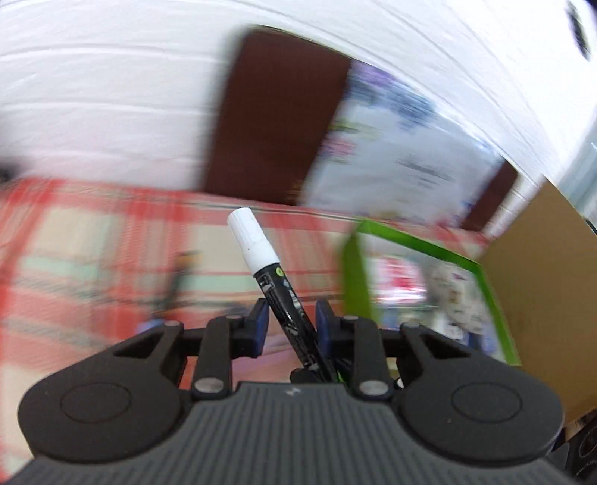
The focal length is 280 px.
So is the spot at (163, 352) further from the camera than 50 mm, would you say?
Yes
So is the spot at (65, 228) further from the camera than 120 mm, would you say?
Yes
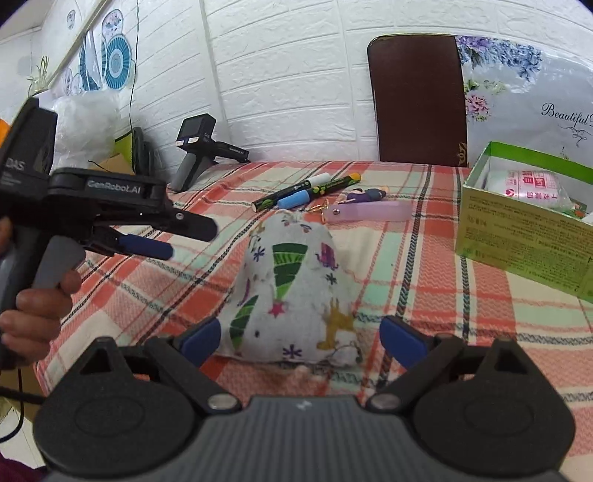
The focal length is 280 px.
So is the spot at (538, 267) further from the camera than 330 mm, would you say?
No
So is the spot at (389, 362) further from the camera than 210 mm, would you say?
No
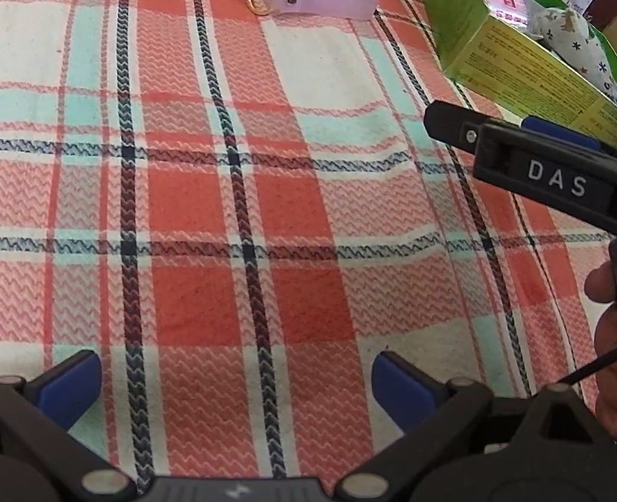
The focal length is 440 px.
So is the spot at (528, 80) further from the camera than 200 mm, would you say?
Yes
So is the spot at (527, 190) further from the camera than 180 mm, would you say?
No
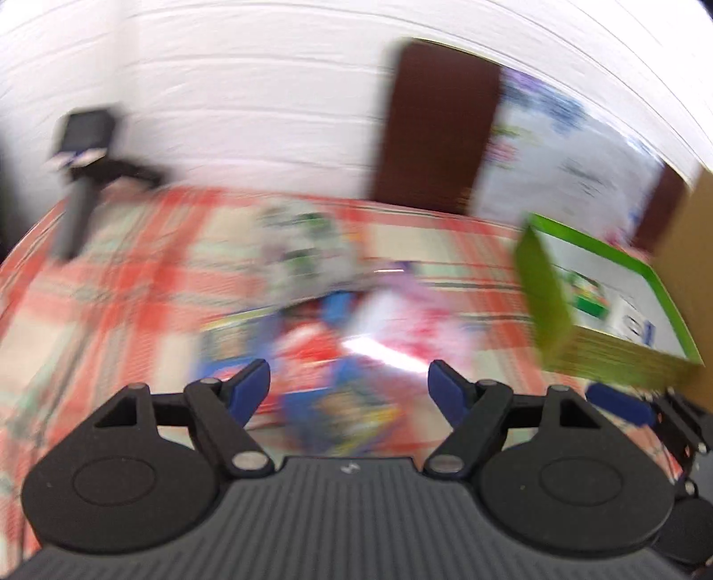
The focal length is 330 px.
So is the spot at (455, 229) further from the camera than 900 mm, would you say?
No
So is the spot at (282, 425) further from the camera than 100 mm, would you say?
Yes
